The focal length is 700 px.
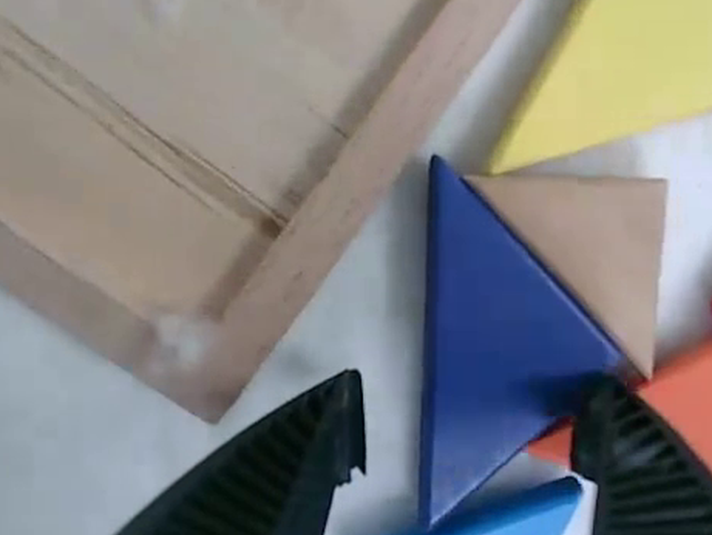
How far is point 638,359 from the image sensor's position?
0.13m

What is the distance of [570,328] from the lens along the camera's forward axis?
124mm

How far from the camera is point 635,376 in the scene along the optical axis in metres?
0.13

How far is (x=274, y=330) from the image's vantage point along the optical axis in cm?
13.3

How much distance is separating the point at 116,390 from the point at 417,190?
68 mm

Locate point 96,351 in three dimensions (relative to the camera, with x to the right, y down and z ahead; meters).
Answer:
(-0.049, 0.016, 0.133)

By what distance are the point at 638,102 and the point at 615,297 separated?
0.04m

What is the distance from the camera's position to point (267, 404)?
0.14 metres

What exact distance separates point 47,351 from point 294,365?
0.05m

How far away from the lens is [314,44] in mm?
125

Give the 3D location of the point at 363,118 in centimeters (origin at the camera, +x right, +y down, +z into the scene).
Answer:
(0.1, -2.7, 12.7)

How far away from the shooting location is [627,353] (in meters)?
0.13

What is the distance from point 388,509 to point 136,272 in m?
0.07

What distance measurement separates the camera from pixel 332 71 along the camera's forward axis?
0.13 m

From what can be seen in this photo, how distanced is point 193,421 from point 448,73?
3.19 inches

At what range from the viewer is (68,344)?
13.3 cm

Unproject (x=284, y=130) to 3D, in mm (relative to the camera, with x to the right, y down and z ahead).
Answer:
(-13, -25, 127)

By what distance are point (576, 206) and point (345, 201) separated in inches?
1.64
